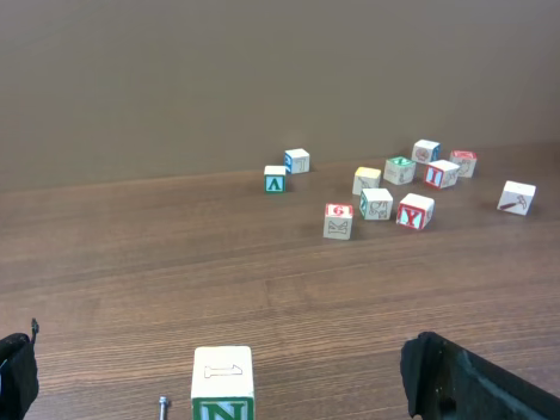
TCP to the cube seen at <414, 207> along tool axis - 0.338 meters.
TCP to the block seen at <221, 380> along tool axis - 0.063 meters.
TCP lateral offset to the cube seen at <414, 207> - Right: 0.220 meters.
the block seen at <221, 380> in-plane TCP correction - Left: 0.002 meters, then down: 0.082 meters.
